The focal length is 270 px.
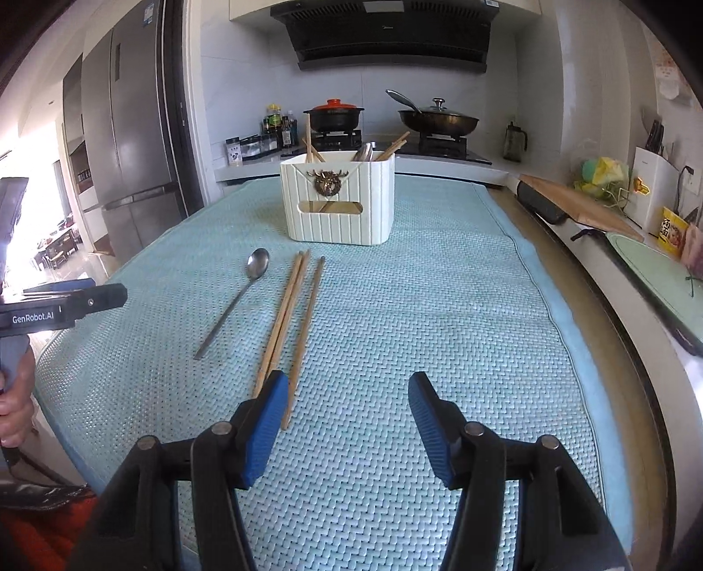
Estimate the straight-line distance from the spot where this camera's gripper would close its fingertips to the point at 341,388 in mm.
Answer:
82

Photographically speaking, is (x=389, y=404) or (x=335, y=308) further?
(x=335, y=308)

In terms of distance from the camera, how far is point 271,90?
1058mm

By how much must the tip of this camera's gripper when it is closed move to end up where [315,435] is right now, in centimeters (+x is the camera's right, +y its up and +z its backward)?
(-2.3, -5.6, -4.4)

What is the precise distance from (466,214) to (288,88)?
4.009ft

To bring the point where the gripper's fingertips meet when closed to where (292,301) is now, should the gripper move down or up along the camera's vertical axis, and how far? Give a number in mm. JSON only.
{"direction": "up", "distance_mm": 39}

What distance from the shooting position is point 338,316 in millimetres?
273

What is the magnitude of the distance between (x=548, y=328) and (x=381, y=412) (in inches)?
8.16

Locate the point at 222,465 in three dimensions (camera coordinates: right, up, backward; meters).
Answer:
(-0.034, -0.044, -0.059)

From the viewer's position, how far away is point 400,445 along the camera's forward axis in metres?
0.164

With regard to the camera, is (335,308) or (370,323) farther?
(335,308)

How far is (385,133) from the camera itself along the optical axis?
1140 mm

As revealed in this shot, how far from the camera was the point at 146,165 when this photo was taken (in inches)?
31.96

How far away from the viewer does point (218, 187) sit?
0.891 m

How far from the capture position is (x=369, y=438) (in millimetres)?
170

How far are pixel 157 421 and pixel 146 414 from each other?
1.7 cm

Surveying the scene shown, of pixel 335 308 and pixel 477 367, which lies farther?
pixel 335 308

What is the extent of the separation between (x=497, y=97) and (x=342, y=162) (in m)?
1.213

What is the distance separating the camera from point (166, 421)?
172 mm

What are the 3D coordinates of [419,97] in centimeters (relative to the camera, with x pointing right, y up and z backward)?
(34.4, 98.6, -97.6)

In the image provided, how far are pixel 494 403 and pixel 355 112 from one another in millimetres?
1096

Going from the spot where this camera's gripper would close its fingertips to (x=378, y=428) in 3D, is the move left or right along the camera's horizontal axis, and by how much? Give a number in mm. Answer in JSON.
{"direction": "right", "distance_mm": 21}

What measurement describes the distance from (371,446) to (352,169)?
0.313m

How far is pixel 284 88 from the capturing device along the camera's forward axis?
3.444 feet

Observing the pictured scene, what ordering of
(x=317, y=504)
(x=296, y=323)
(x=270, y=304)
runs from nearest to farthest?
1. (x=317, y=504)
2. (x=296, y=323)
3. (x=270, y=304)

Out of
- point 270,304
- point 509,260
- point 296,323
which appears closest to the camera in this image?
point 296,323

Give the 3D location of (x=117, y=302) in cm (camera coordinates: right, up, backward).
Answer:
(-17.3, 0.1, -14.9)
